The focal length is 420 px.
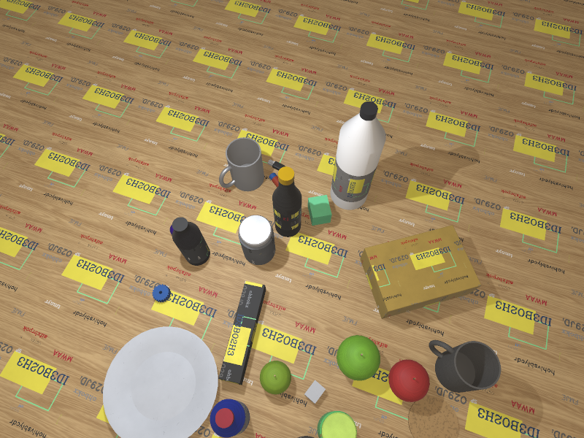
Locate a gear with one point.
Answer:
(161, 293)

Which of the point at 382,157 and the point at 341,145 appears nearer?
the point at 341,145

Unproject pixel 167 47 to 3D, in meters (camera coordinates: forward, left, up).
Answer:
(1.220, 0.358, 0.493)

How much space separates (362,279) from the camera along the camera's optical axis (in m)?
0.926

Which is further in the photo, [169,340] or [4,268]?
[4,268]

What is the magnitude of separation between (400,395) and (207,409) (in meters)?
0.361

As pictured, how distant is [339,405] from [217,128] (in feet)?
2.355

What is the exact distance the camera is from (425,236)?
2.929ft

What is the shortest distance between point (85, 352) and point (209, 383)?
26.9 centimetres

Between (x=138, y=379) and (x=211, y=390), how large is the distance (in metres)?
0.151

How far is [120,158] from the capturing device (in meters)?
1.063

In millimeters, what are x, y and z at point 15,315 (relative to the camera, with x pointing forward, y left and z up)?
(898, 585, -205)

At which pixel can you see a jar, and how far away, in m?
(257, 239), 0.836 m

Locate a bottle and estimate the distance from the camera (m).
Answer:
(229, 417), 0.701 m

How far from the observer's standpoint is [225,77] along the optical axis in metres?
1.171

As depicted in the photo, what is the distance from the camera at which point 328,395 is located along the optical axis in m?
0.829

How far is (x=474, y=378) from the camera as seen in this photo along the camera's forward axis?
83.6 cm

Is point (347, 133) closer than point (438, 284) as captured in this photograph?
Yes

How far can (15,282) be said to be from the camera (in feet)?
3.048

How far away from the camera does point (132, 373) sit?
0.843 m
